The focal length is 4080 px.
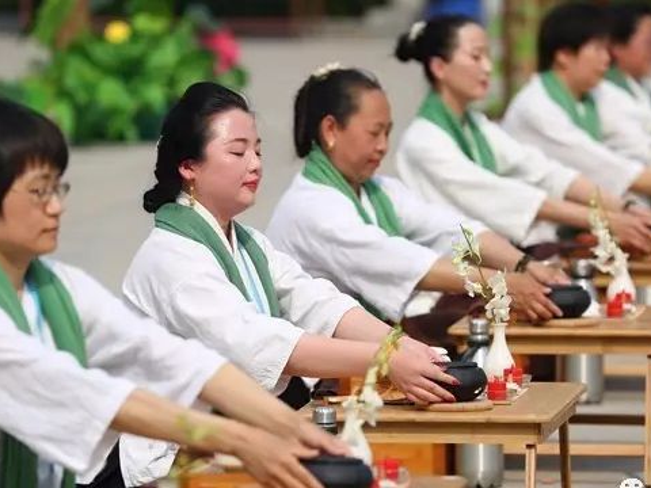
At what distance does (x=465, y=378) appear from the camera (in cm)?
932

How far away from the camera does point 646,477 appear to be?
39.2 feet

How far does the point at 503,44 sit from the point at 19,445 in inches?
778

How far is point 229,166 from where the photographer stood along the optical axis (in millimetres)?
9306

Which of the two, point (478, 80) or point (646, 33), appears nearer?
point (478, 80)

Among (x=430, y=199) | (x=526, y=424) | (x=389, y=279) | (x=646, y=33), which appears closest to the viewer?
(x=526, y=424)

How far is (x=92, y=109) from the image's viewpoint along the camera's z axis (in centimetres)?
2608

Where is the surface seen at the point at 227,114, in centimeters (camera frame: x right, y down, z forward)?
(-22, -29, 930)

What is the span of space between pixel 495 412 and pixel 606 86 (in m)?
7.70

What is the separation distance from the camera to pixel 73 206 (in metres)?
22.0

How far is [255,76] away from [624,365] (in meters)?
18.6

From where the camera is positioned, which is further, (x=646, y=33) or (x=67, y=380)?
(x=646, y=33)

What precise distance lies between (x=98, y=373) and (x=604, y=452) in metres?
5.49

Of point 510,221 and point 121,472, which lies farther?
point 510,221

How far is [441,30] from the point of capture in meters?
13.6

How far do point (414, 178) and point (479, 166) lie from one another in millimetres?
279

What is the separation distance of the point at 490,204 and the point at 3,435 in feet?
21.3

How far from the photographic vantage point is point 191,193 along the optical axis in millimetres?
9398

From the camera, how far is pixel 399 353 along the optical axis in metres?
9.11

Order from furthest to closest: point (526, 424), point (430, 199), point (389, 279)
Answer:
1. point (430, 199)
2. point (389, 279)
3. point (526, 424)

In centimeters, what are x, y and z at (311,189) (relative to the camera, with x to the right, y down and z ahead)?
(-4, -15, 1139)

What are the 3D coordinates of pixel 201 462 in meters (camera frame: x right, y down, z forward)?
(-0.23, 0.41, 7.72)

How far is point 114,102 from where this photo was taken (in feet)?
85.1
